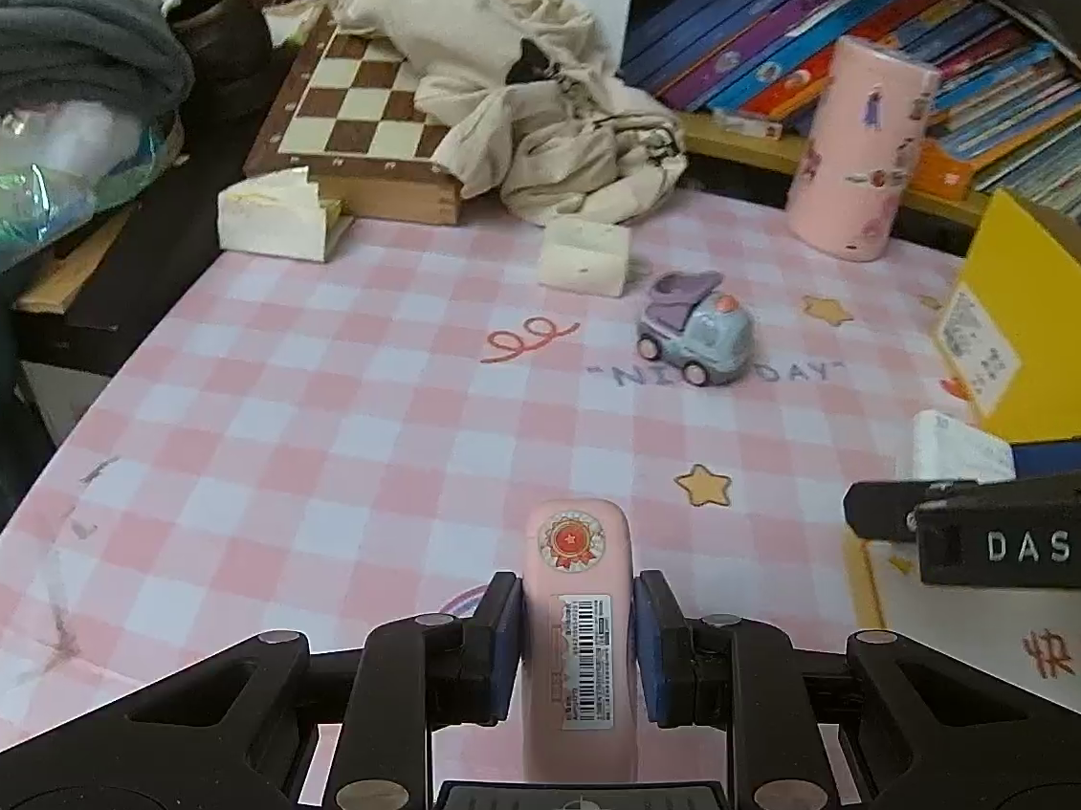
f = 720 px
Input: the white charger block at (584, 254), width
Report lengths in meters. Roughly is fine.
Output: 0.05 meters wide.
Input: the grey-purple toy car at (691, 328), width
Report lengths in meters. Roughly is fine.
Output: 0.06 meters wide.
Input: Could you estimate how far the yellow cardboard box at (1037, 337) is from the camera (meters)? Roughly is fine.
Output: Roughly 0.34 meters.
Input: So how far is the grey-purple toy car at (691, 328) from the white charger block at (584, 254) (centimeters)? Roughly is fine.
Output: About 9 centimeters.
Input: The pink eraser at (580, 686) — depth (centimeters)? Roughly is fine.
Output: Close to 13 centimeters.
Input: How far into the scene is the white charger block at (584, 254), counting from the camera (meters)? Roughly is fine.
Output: 0.41 meters.
